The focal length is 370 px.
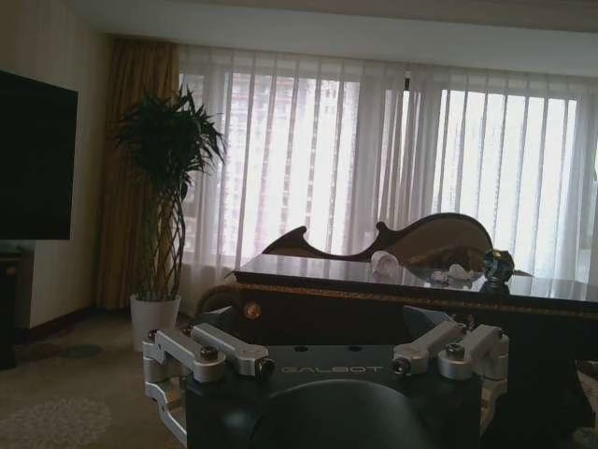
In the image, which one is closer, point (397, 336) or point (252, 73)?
point (397, 336)

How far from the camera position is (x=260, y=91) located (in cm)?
309.7

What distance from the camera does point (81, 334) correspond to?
2596 mm

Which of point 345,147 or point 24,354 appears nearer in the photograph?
point 24,354

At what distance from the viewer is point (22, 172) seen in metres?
2.040

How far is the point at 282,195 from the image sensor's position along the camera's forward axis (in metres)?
3.126

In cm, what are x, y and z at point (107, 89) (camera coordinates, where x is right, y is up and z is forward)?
(-154.4, 111.0, 293.4)

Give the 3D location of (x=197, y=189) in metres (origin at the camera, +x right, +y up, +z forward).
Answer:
(-0.880, 0.330, 3.148)

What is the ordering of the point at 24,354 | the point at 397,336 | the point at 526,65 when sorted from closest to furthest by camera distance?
1. the point at 397,336
2. the point at 24,354
3. the point at 526,65

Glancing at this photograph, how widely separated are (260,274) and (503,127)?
3.002 metres

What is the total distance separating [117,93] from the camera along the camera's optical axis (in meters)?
2.943

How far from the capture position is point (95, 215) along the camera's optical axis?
295.5 cm

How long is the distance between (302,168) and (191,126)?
44.18 inches

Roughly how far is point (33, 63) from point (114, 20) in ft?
2.086

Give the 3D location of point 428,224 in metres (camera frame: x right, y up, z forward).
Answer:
(0.880, 0.028, 2.540)

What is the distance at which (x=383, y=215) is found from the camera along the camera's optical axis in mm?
3122

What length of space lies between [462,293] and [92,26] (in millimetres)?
3086

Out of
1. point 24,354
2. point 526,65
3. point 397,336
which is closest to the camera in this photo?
point 397,336

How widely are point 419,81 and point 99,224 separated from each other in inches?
115.07

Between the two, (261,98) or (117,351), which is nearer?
(117,351)

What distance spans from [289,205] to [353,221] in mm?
562

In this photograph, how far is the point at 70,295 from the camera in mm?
2722

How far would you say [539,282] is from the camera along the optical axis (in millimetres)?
1194
